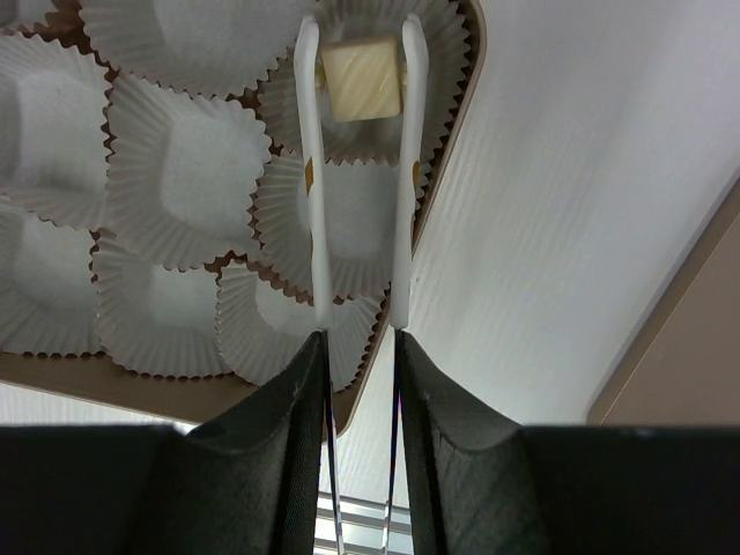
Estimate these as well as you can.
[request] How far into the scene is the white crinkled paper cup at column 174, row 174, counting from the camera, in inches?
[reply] About 7.8 in.
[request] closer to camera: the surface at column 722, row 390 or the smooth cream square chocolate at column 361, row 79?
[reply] The smooth cream square chocolate at column 361, row 79 is nearer.
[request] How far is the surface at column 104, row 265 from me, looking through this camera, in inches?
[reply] 7.5 in or so.
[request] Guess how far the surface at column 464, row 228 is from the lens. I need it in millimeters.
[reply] Close to 216 mm.
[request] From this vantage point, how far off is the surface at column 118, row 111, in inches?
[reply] Depth: 6.6 in.
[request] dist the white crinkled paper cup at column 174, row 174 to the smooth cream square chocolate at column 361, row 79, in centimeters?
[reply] 10.5 cm
